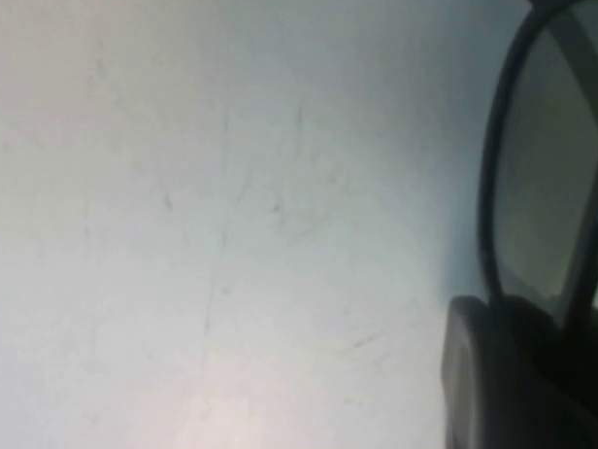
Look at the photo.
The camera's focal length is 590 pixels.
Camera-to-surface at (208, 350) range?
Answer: 15.7 centimeters
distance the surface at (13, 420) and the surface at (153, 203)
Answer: 7.6 centimeters
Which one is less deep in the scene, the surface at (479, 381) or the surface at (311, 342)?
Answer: The surface at (479, 381)
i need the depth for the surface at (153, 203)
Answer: 14.4 centimeters
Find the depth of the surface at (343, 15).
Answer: 13.1 centimeters
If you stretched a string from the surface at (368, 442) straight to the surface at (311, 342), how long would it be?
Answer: 3.5 centimeters
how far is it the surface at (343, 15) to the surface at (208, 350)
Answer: 9.0 centimeters
